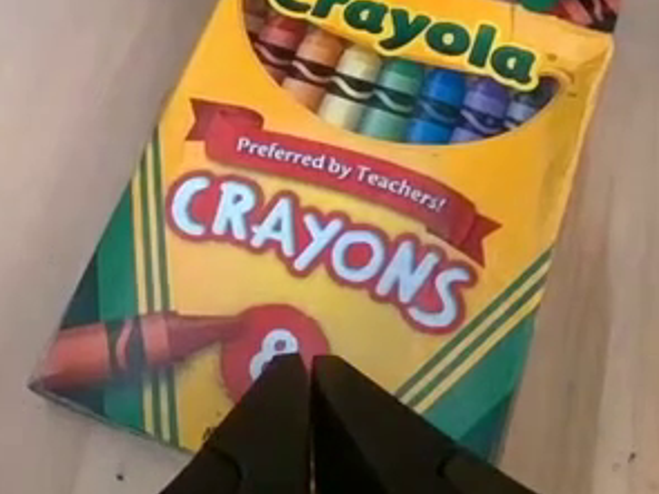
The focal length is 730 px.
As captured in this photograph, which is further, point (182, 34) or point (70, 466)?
point (182, 34)

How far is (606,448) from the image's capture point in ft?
0.395

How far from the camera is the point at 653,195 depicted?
136mm

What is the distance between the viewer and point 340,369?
3.90 inches

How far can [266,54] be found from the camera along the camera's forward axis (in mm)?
124

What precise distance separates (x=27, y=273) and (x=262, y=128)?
0.047m

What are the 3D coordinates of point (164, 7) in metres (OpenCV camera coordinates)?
(-0.032, -0.046, 0.138)

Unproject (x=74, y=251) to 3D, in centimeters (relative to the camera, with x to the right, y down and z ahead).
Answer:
(-4.4, 0.1, 12.0)

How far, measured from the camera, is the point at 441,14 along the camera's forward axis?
0.131m

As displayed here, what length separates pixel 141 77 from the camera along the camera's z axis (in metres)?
0.132

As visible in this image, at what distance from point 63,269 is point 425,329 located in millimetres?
60

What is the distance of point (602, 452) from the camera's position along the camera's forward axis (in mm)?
120

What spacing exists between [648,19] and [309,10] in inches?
2.71

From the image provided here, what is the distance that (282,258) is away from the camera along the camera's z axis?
111 millimetres

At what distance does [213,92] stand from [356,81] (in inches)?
0.95

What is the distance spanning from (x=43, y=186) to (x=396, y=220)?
0.202 feet

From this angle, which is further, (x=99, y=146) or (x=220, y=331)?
(x=99, y=146)

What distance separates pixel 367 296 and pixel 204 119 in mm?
39

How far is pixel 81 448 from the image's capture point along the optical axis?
11.0 centimetres

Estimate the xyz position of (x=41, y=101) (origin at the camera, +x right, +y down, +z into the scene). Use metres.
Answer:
(-0.053, -0.027, 0.129)

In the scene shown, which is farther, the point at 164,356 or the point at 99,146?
the point at 99,146
